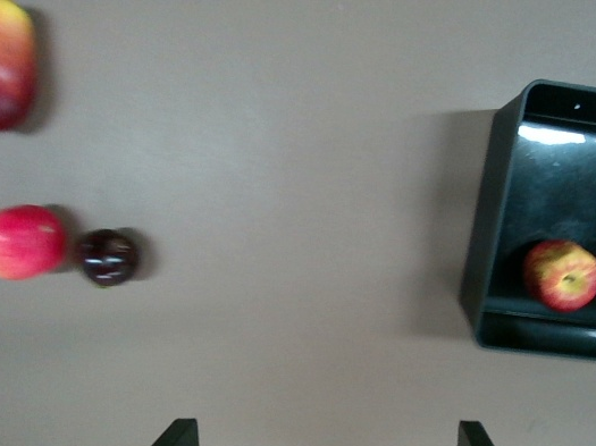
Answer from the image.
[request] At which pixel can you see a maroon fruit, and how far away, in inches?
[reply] 108,257, 17.4 inches
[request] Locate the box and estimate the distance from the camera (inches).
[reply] 488,227, 16.4 inches
